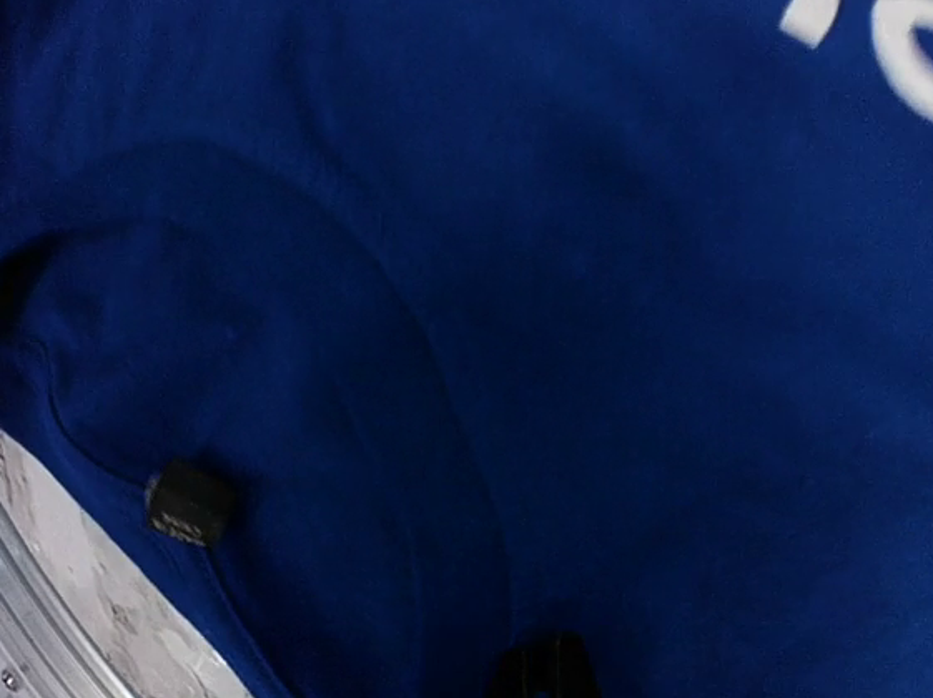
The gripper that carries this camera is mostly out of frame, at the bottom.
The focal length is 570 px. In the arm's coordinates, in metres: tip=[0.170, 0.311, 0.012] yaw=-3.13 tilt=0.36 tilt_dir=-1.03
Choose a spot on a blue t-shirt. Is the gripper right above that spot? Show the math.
Blue t-shirt: at (622, 318)
Going straight down, the gripper lands at: (527, 665)
Gap right in the image ≈ 0.015 m
Gap up in the image ≈ 0.062 m
Image right, in the arm's axes = (cos(yaw), sin(yaw)) = (cos(-3.13), sin(-3.13)) = (-1.000, -0.012)
Image up, in the arm's axes = (-sin(yaw), cos(yaw)) = (0.012, -1.000)
Move = gap right · image right + gap up · image up = 0.015 · (-1.000, -0.012) + 0.062 · (0.012, -1.000) = (-0.014, -0.062) m
Goal = tip + move = (0.170, 0.311) + (-0.014, -0.062) = (0.156, 0.249) m
Length of the move = √((-0.014)² + (-0.062)²) = 0.064 m
Lined up (within 0.02 m)? 0.064 ≥ 0.02, so no
